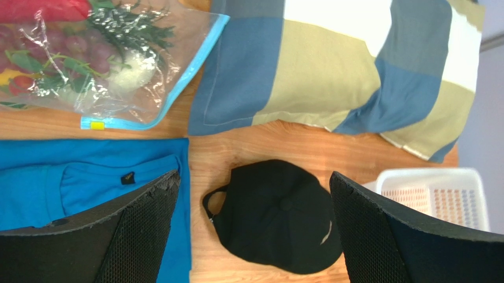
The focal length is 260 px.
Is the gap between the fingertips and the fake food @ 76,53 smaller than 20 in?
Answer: Yes
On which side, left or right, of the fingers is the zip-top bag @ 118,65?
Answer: Left
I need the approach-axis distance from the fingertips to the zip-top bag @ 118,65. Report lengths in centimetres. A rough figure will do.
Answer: 18 cm
